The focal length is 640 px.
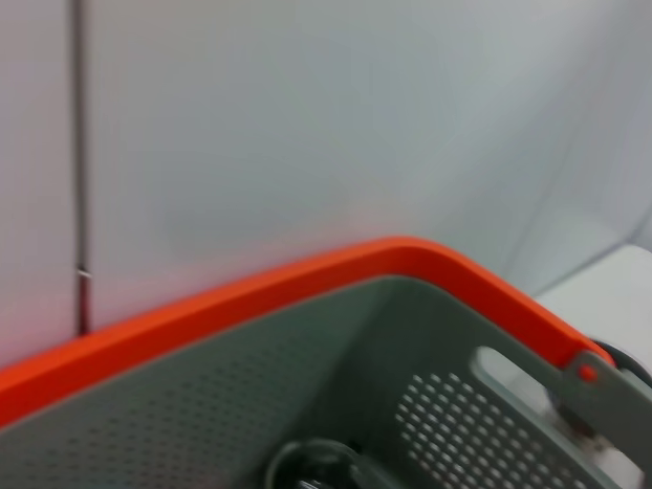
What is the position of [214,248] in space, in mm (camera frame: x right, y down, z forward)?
(-53, 2, 303)

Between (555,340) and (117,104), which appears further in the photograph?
(555,340)

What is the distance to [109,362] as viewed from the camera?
276 mm

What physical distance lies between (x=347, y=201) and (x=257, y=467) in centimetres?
20.2

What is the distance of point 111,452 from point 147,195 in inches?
5.48

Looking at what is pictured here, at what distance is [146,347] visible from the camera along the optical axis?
0.943ft

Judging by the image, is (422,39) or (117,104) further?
(422,39)

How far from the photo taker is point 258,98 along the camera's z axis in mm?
266

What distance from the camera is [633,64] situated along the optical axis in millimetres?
502

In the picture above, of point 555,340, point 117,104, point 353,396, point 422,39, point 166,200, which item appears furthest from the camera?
point 353,396

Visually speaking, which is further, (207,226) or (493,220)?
(493,220)

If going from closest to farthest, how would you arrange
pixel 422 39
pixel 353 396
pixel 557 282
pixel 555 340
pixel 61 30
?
pixel 61 30 → pixel 422 39 → pixel 555 340 → pixel 353 396 → pixel 557 282

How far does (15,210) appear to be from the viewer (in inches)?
8.88

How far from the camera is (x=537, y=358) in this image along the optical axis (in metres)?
0.365

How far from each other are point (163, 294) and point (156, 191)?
0.060 metres

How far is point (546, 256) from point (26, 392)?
20.18 inches

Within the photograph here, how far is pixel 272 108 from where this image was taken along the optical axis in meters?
0.274

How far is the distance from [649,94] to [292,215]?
401 millimetres

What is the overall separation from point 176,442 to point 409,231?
19.0 cm

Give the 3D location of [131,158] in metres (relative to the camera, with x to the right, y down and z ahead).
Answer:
(-0.074, -0.033, 0.243)

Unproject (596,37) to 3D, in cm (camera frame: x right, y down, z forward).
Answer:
(18.1, -13.9, 43.4)

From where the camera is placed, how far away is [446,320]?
39.5 cm

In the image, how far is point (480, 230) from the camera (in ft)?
1.612
